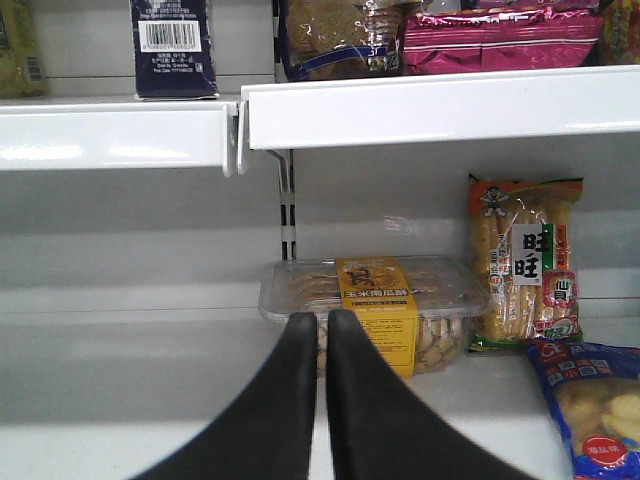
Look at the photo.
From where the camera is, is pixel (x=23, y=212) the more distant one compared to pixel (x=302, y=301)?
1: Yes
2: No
1
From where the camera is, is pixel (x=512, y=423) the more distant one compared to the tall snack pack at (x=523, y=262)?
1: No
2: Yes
1
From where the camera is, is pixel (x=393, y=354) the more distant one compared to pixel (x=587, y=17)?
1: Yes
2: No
1
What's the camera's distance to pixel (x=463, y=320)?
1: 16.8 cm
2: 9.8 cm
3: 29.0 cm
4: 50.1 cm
4
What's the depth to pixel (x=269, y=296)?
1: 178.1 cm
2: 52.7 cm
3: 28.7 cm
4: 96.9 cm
2
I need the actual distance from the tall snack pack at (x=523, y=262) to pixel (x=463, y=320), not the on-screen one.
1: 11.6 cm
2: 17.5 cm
1
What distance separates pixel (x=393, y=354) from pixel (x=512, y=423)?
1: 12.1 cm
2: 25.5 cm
1
